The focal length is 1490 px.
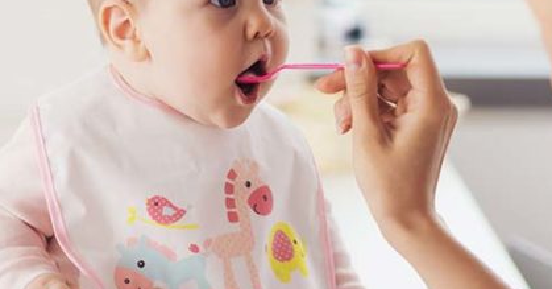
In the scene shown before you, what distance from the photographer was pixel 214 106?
113 cm

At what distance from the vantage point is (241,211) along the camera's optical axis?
113cm

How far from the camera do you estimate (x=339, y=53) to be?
8.39ft

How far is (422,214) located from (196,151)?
186 millimetres

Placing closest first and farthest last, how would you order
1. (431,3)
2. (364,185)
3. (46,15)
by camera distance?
(364,185)
(46,15)
(431,3)

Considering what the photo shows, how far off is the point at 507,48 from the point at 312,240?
65.0 inches

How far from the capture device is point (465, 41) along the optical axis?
2773mm

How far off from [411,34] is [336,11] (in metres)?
0.26

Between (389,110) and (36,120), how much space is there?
0.87ft

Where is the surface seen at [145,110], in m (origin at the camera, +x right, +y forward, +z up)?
(-0.10, 1.15, 0.03)

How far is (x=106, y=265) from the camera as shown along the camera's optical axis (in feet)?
3.56

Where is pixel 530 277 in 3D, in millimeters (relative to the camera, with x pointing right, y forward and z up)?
(337, 1981, -176)

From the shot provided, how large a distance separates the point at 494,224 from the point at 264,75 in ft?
5.09

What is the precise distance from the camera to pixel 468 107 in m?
2.54

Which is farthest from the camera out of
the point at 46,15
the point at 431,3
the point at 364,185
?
the point at 431,3

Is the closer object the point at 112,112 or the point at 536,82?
the point at 112,112

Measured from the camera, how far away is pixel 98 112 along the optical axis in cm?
114

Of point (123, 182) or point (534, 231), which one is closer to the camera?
point (123, 182)

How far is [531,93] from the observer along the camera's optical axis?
2543 millimetres

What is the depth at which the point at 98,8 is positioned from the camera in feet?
3.83

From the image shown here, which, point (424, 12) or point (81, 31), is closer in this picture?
point (81, 31)

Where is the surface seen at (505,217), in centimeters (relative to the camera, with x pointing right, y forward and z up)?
(40, 262, -13)

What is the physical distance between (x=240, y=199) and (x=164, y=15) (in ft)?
0.50
